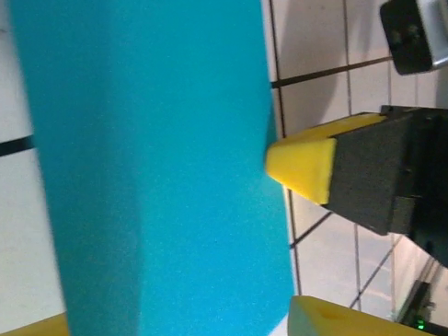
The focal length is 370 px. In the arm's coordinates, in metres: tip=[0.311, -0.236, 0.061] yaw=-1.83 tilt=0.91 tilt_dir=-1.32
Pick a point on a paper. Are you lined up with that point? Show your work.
Paper: pixel (153, 169)
Where the gripper would land if it went straight down: (98, 270)
Gap right in the image ≈ 0.024 m
Gap up in the image ≈ 0.035 m
Image right, in the arm's axes = (cos(yaw), sin(yaw)) = (cos(-1.83), sin(-1.83)) = (-0.256, -0.967)
Image up, in the arm's axes = (-sin(yaw), cos(yaw)) = (0.967, -0.256)
Move = gap right × image right + gap up × image up = 0.024 × (-0.256, -0.967) + 0.035 × (0.967, -0.256) = (0.028, -0.032) m
Goal = tip + move = (0.311, -0.236) + (0.028, -0.032) = (0.339, -0.268) m
Distance to move = √(0.028² + (-0.032)²) = 0.043 m
Lined up (within 0.02 m)? 0.043 ≥ 0.02, so no
